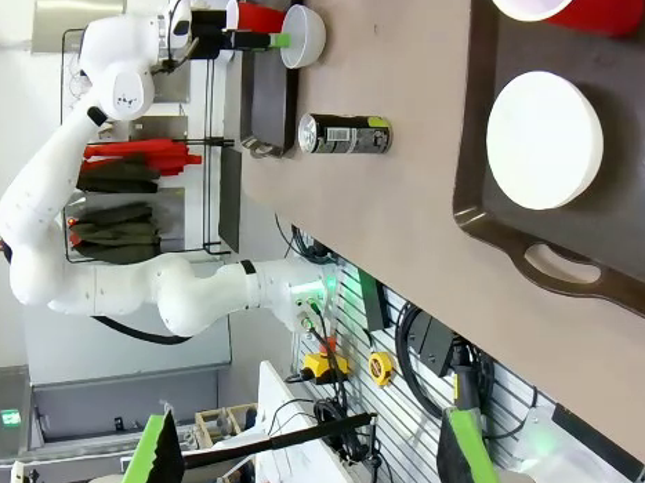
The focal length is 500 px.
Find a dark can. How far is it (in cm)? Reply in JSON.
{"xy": [323, 133], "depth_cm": 60.3}
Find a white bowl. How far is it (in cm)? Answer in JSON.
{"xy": [301, 25], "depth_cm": 74.5}
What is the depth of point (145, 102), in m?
0.746
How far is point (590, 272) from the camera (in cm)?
38.2
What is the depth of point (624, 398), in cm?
35.9
